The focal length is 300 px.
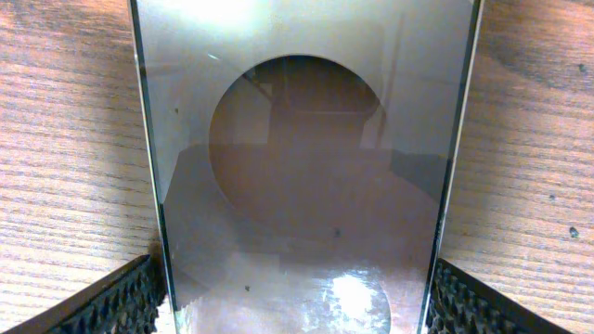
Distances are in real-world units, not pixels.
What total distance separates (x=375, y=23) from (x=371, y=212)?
46 millimetres

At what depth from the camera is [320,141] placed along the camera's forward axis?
0.07 m

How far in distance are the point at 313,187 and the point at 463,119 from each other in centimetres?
4.5

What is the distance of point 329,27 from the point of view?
6.6 centimetres

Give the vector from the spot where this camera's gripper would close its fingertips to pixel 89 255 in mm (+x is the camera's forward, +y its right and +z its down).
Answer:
(1, -67, -5)

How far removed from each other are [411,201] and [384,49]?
39 millimetres

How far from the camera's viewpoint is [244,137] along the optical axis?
0.243ft

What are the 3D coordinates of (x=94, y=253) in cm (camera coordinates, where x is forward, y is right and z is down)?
(9.6, -6.6, 2.8)

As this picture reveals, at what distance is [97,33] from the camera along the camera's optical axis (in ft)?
0.25

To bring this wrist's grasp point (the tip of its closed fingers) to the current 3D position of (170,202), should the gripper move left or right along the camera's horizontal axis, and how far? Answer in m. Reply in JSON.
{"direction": "left", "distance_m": 0.033}

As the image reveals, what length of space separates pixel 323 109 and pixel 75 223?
8.4 centimetres

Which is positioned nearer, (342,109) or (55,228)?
(342,109)

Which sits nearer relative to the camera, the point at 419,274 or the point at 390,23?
the point at 390,23

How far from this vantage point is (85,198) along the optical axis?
0.09 m

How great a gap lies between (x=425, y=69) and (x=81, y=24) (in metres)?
0.09

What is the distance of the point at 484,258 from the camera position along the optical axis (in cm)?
9.4

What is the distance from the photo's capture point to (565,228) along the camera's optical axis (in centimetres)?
9.1

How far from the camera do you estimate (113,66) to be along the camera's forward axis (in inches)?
3.09

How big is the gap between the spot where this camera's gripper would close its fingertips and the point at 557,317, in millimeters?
89

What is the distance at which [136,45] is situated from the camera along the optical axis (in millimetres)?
68

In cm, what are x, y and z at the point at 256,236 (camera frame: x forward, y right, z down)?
(8.2, -1.2, 1.9)

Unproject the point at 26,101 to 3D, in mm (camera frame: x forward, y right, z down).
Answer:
(82, -75, -18)
